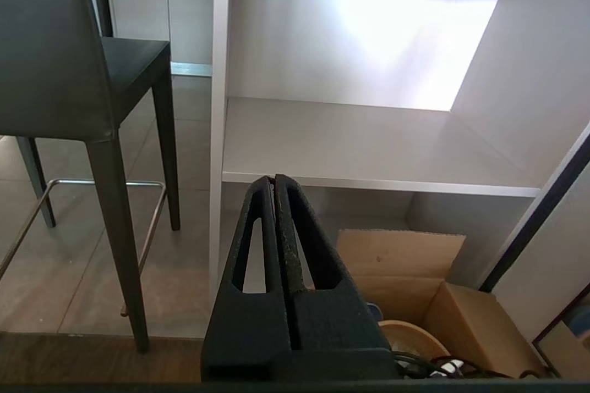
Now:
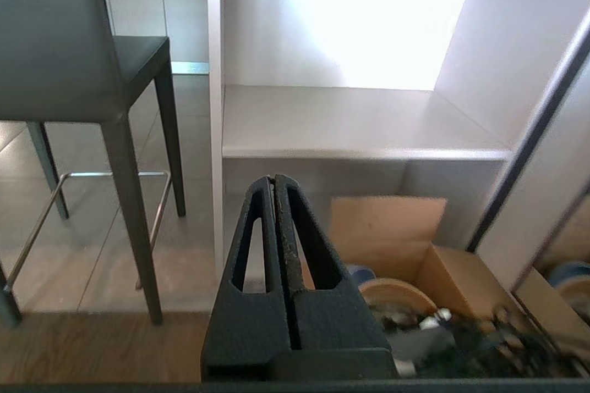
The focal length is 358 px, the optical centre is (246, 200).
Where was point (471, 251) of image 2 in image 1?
[487, 291]
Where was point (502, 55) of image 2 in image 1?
[532, 82]
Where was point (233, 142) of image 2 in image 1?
[233, 166]
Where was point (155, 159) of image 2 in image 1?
[150, 166]
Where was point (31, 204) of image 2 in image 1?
[16, 210]
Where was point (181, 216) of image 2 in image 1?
[175, 230]
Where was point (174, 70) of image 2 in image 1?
[175, 72]
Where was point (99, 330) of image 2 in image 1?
[80, 356]
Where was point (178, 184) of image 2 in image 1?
[173, 196]
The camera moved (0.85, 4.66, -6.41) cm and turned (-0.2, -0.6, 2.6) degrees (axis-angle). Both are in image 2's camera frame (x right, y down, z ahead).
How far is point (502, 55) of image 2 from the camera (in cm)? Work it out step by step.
In image 1: (532, 82)
Lens distortion: small
Without the rotation = (532, 82) rotated by (0.2, 0.6, -2.6) degrees = (533, 67)
Shift in x = 533 - 502 = 31 px
Pixels from centre = 533 - 246 = 287 px
Depth = (focal length · move right - pixels from centre · move ahead) / shift = (358 · 0.85 - 287 · (-6.41)) / 31 = (304.3 - (-1839.67)) / 31 = 2143.97 / 31 = 69.2 cm
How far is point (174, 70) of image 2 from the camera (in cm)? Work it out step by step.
In image 1: (175, 72)
Lens distortion: small
Without the rotation = (175, 72) rotated by (0.2, 0.6, -2.6) degrees = (173, 74)
Shift in y = 74 - 70 = 4 px, too small to triangulate
Depth by eye ≈ 232.1 cm
